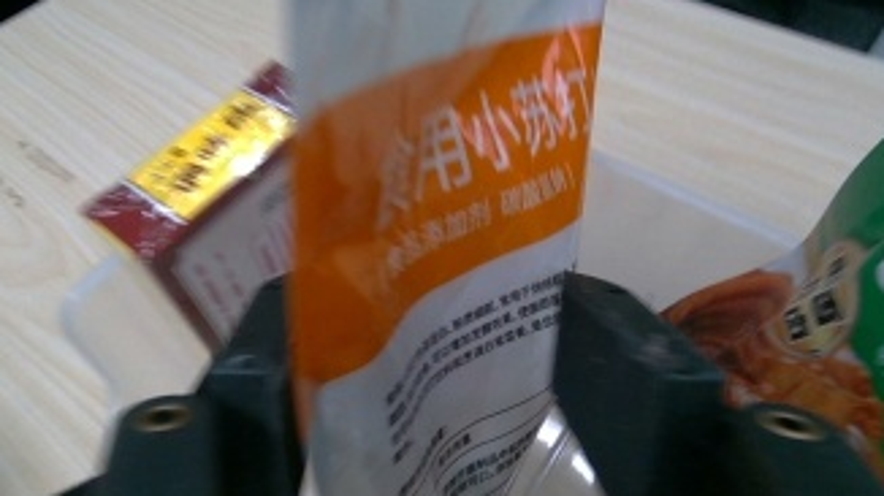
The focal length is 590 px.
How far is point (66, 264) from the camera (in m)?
0.279
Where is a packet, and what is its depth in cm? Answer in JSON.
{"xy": [825, 329], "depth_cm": 11.1}
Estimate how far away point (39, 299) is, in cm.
26.9
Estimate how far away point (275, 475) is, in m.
0.073
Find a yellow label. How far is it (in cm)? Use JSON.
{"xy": [218, 153], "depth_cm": 13.2}
